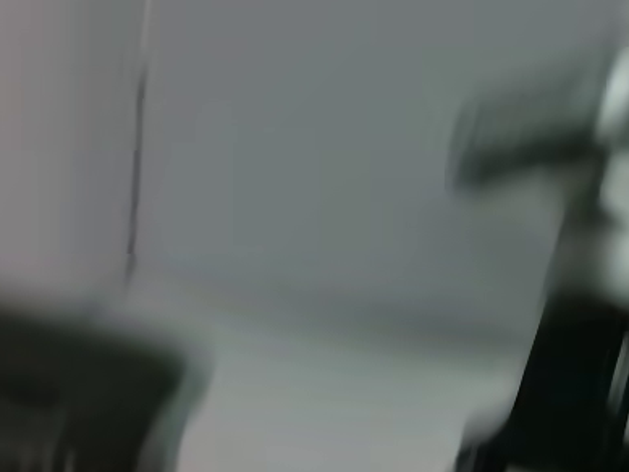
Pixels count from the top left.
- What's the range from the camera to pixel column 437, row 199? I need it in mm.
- It's 791 millimeters away.
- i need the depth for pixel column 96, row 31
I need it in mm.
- Somewhere near 740 millimeters.
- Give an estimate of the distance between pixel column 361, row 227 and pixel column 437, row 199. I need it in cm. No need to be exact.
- 7 centimeters or so.
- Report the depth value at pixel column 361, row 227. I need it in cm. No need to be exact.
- Approximately 81 centimeters.
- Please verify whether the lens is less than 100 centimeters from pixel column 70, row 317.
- yes
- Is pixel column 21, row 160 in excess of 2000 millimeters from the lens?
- no
